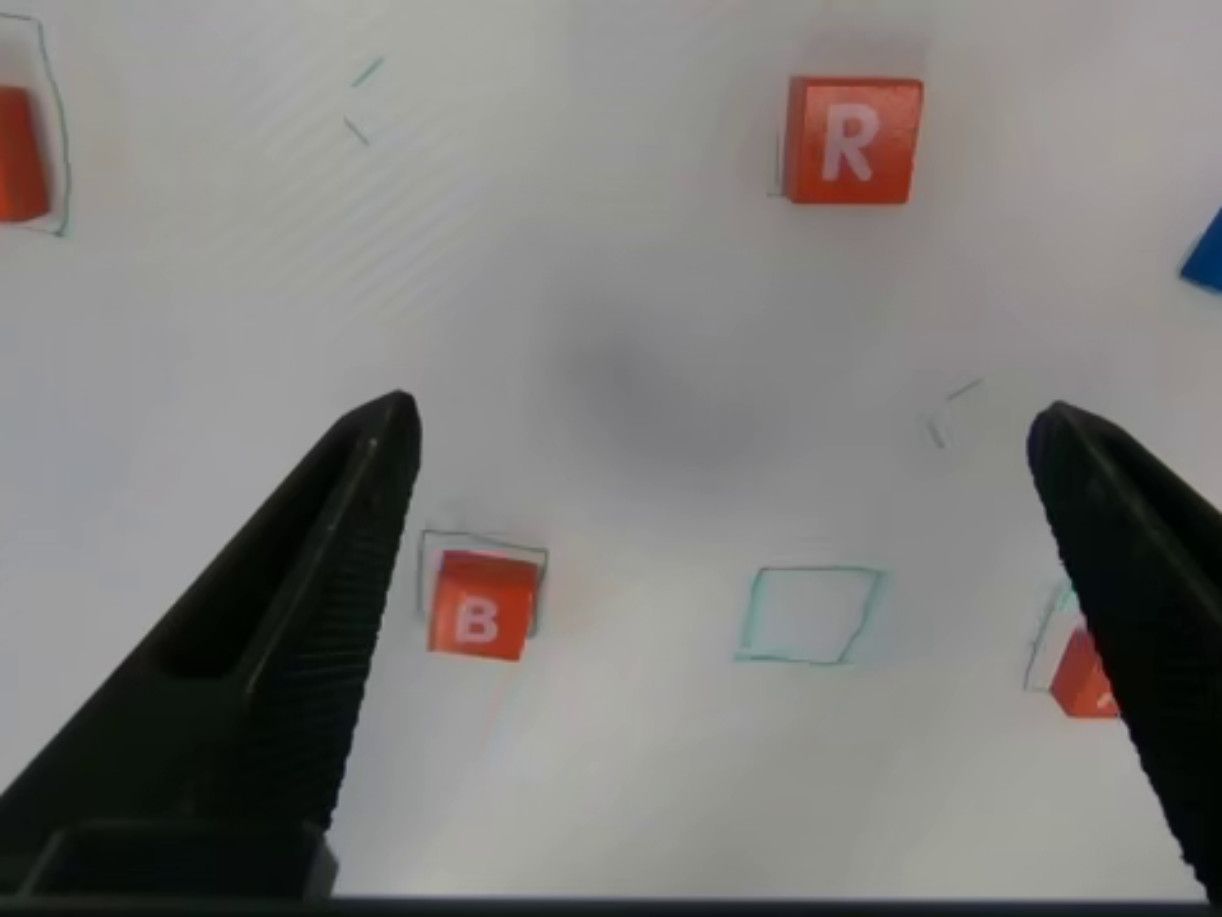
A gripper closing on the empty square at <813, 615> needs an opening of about 4.3 centimeters.
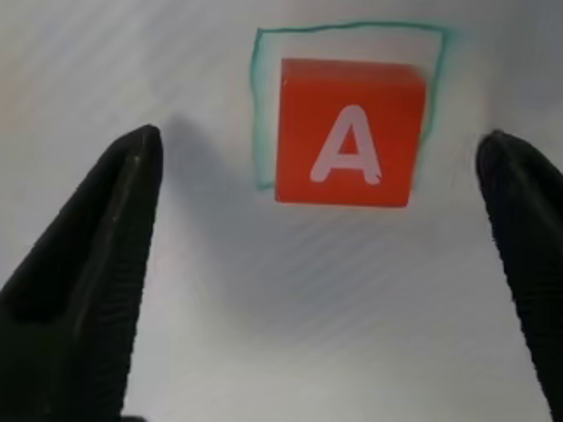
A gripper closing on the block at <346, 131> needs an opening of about 3.0 centimeters.
